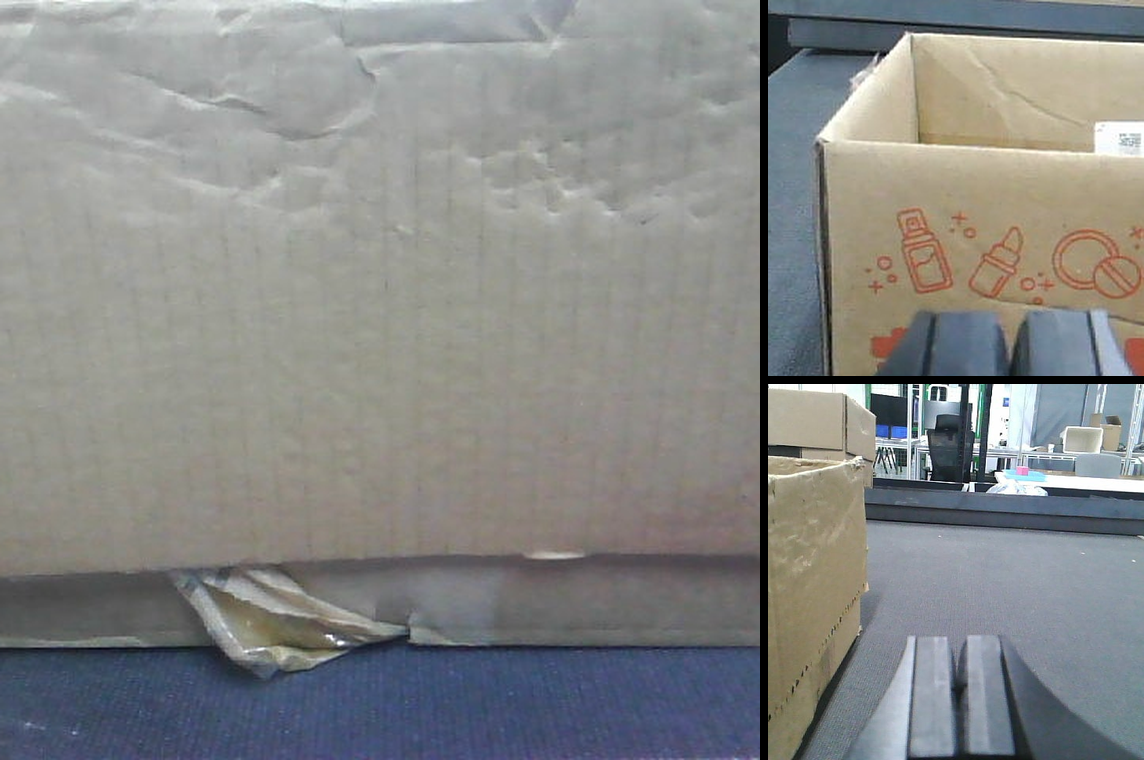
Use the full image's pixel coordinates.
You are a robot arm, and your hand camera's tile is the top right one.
In this image, which is closer: the point at (809, 0) or the point at (832, 290)? -> point at (832, 290)
In this image, which is closer: the point at (1117, 234) or the point at (942, 123)? -> point at (1117, 234)
From the camera, how far is the point at (1113, 246)? Give it in m. Just the number. -> 0.205
Depth to the point at (827, 208), please. Give it in m. Just the number. -> 0.212
In this picture, how far from the camera is the point at (1032, 153)? Give it in m. Just the number. -> 0.201
